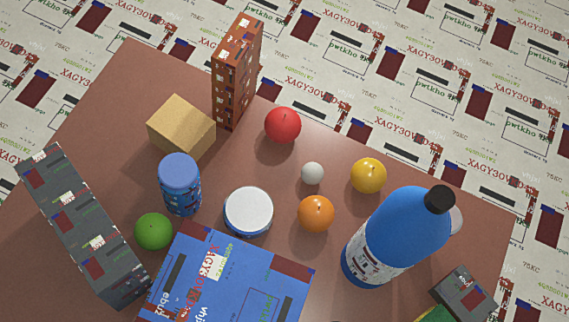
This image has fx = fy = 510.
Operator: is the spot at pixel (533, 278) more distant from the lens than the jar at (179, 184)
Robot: Yes.
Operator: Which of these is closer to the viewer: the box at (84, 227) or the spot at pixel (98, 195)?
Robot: The box at (84, 227).
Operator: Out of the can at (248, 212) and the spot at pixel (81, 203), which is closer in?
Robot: The spot at pixel (81, 203).
